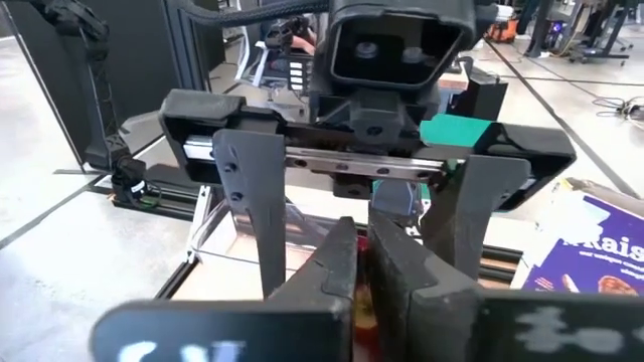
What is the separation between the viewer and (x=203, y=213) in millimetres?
639

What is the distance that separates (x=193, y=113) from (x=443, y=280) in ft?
0.384

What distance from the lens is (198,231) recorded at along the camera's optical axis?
2.064ft

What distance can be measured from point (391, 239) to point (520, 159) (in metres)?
0.089

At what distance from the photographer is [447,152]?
153 millimetres

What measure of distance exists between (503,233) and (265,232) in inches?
26.34

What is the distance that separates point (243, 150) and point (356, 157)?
0.052m

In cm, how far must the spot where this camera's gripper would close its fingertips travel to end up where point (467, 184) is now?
6.7

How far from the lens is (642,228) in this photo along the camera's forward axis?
29.2 centimetres

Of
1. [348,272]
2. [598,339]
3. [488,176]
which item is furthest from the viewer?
[488,176]

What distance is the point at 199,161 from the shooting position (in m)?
0.159

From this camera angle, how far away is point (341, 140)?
149 millimetres

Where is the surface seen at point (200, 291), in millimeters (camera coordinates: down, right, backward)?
(194, -210, -567)

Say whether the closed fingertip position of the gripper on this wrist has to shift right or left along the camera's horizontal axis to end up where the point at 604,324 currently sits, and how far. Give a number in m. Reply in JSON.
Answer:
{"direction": "right", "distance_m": 0.019}

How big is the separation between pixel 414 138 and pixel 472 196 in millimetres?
37

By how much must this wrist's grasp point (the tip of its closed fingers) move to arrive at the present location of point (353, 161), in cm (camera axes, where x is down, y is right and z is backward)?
(-2.7, 0.5, -4.4)

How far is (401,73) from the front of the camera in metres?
0.131

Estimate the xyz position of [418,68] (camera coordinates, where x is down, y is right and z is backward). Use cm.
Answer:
(-4.4, 3.9, -12.9)

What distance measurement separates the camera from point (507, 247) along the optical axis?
0.632 m

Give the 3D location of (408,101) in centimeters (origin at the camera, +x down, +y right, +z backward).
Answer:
(-3.4, 3.7, -13.9)

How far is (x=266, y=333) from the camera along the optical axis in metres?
0.034

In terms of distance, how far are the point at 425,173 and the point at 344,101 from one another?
55 mm

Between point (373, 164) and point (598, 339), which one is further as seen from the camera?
point (373, 164)

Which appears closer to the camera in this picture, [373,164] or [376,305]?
[376,305]

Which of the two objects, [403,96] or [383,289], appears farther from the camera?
[403,96]

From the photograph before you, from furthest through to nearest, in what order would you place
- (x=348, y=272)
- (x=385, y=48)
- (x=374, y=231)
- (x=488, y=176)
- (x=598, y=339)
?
(x=488, y=176) → (x=385, y=48) → (x=374, y=231) → (x=348, y=272) → (x=598, y=339)

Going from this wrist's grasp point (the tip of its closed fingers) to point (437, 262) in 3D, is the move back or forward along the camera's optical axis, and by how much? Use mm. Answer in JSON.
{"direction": "back", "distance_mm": 38}
